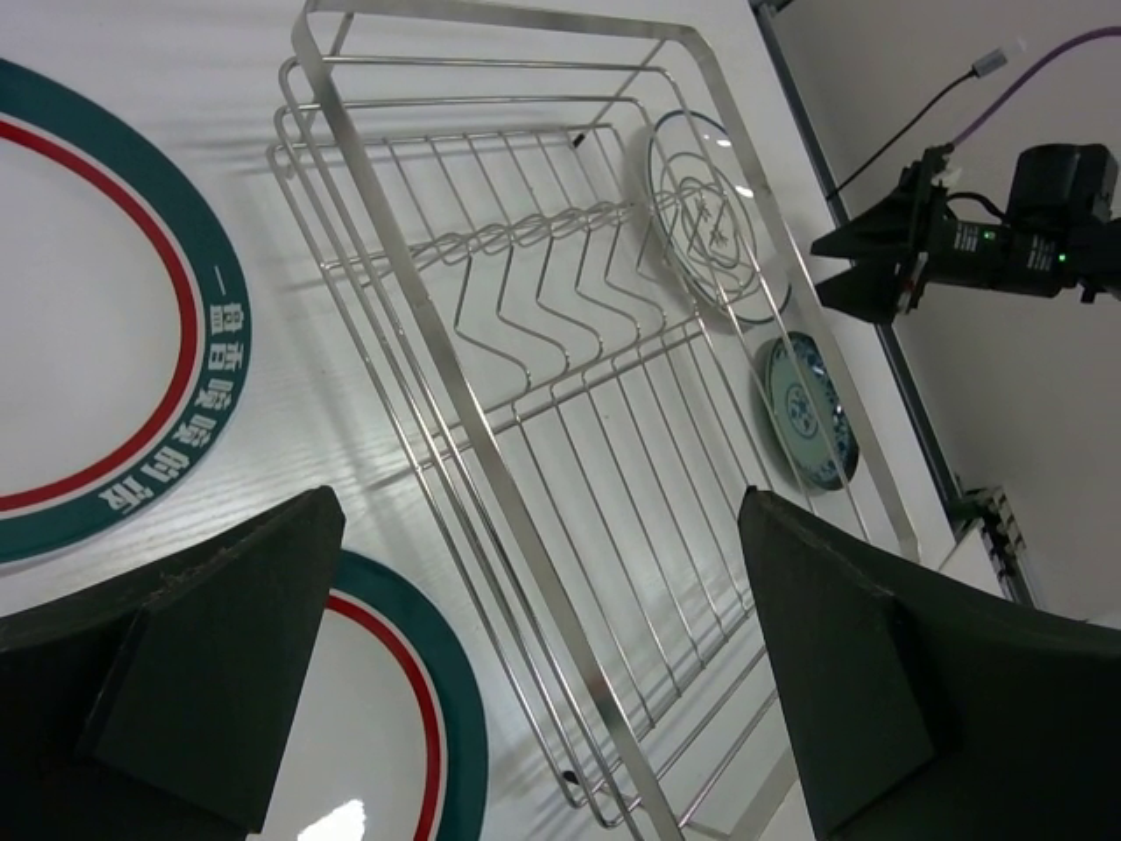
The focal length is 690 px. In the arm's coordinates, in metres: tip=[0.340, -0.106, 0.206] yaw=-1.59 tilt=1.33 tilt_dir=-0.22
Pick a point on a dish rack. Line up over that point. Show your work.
Dish rack: at (573, 403)
Where the gripper would land: (264, 605)
Gap right in the image ≈ 0.174 m
Gap up in the image ≈ 0.141 m
Image right, in the arm's axes = (cos(yaw), sin(yaw)) = (cos(-1.59), sin(-1.59)) = (-0.019, -1.000)
Image up, in the arm's axes = (-sin(yaw), cos(yaw)) = (1.000, -0.019)
Move = gap right × image right + gap up × image up = 0.174 × (-0.019, -1.000) + 0.141 × (1.000, -0.019) = (0.138, -0.177) m
Target = tip + move = (0.340, -0.106) + (0.138, -0.177) = (0.478, -0.283) m
Distance to move = √(0.138² + (-0.177)²) = 0.224 m
Lined up to begin with (within 0.02 m)? 0.224 ≥ 0.02, so no
